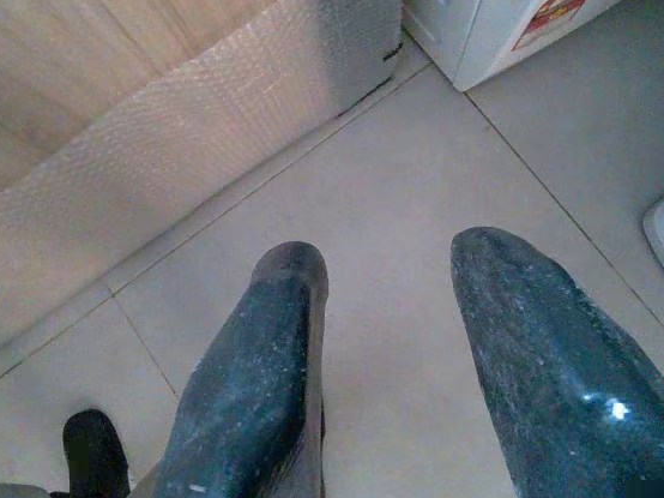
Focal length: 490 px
distance camera to the spot at pixel (246, 361): 62 mm
the spot at pixel (235, 378) depth: 60 mm
the spot at pixel (155, 213) depth value: 615 mm
the spot at pixel (500, 369) range from camera: 75 mm
the spot at pixel (276, 329)-the spot at pixel (575, 123) closer to camera: the spot at pixel (276, 329)
camera-to-spot at pixel (420, 468) distance: 613 mm
distance from the spot at pixel (575, 123) to the spot at pixel (276, 329): 711 mm
